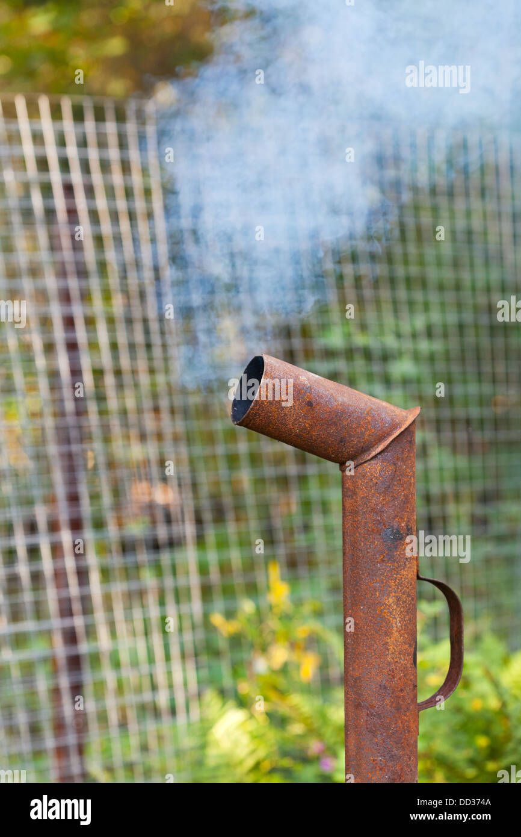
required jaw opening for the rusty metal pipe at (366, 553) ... 7.3 centimeters
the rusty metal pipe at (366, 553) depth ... 78.4 centimeters
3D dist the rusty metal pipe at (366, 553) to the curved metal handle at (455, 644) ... 17.0 centimeters
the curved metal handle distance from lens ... 84.8 centimeters
